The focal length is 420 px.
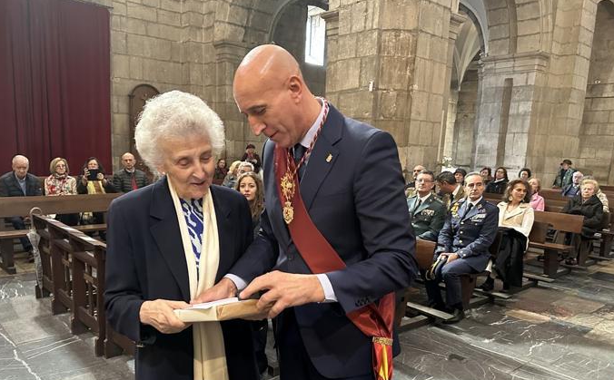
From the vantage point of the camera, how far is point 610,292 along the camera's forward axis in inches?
189

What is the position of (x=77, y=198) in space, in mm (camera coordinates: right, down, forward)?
(-2867, 103, 5199)

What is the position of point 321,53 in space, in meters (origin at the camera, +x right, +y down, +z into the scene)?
(0.53, -4.91, 15.17)

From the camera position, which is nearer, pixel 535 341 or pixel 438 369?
pixel 438 369

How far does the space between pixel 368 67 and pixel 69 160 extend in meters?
6.12

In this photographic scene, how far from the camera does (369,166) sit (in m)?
1.02

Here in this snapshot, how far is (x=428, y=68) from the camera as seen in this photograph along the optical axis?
614 cm

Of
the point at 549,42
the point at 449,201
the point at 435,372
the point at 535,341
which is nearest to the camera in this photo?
the point at 435,372

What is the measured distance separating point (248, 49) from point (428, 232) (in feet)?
22.3

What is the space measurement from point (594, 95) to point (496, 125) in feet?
15.6

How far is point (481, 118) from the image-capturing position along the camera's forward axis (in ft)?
32.0

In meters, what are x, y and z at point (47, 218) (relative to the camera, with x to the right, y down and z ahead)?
(-2.35, 0.26, 3.76)

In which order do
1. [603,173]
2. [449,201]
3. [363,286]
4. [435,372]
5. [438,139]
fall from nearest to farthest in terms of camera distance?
[363,286], [435,372], [449,201], [438,139], [603,173]

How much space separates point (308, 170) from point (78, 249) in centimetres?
270

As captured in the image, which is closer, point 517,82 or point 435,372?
point 435,372

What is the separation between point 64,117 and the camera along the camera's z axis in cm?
810

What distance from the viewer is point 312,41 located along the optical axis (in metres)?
15.1

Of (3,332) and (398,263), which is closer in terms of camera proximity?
(398,263)

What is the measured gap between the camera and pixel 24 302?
12.2 feet

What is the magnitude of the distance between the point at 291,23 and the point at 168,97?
40.2 feet

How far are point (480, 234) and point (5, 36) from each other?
8.27 m

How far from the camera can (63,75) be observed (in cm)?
798

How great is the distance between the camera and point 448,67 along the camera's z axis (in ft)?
21.2
